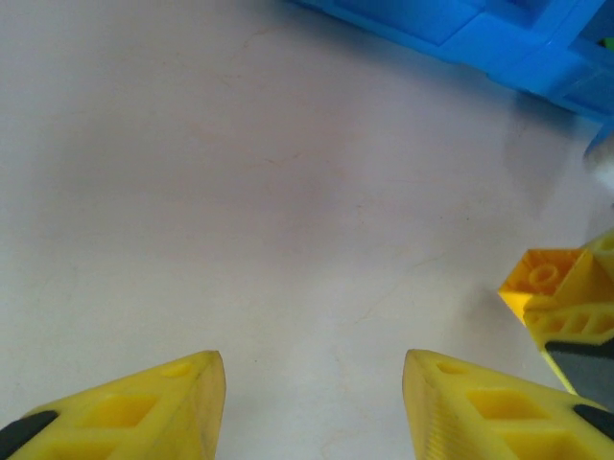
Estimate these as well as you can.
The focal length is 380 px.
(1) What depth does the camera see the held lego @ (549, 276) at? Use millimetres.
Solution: Approximately 184 millimetres.
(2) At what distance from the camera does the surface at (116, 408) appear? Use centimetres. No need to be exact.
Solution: Approximately 7 centimetres.
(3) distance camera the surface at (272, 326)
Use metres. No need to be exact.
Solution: Approximately 0.18 metres.
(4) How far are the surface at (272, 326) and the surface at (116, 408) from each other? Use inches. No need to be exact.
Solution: Approximately 4 inches.
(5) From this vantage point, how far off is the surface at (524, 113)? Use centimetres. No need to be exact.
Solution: Approximately 26 centimetres.
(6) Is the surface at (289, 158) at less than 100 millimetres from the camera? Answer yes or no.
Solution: No.
